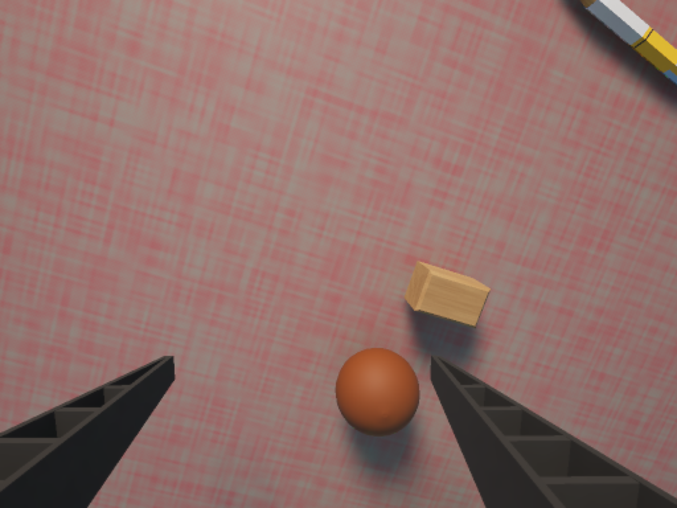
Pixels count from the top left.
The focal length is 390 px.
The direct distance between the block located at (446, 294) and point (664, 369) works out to 14.8 cm.
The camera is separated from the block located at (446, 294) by 17.8 cm.
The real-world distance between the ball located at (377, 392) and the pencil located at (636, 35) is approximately 19.6 cm.
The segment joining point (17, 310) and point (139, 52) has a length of 13.3 cm.
